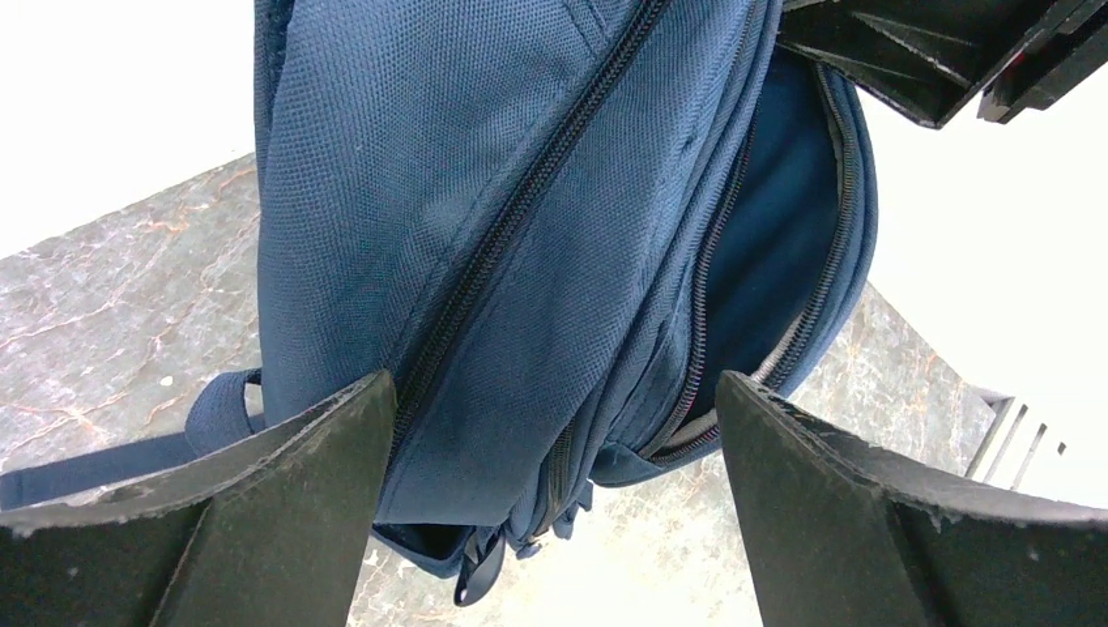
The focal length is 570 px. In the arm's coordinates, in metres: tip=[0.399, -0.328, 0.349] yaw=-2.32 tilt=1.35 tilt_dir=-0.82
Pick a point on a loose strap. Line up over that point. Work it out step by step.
Loose strap: at (118, 457)
Spot straight below the gripper: (555, 385)
Offset right in the picture ≈ -0.227 m
Offset up in the picture ≈ 0.036 m (as if seen from straight overhead; perspective puts the point's pixel below the landing spot)
Picture right, in the arm's axes = (cos(yaw), sin(yaw)) = (cos(-2.32), sin(-2.32)) = (-0.681, -0.732)
Picture up, in the arm's axes = (-sin(yaw), cos(yaw)) = (0.732, -0.681)
Move = offset right * picture right + offset up * picture up = -0.227 * (-0.681, -0.732) + 0.036 * (0.732, -0.681) = (0.181, 0.142) m
Target = tip + move = (0.399, -0.328) + (0.181, 0.142) = (0.580, -0.186) m
Length of the move = sqrt(0.181^2 + 0.142^2) = 0.230 m
Already lined up (within 0.02 m)? 0.230 >= 0.02, so no
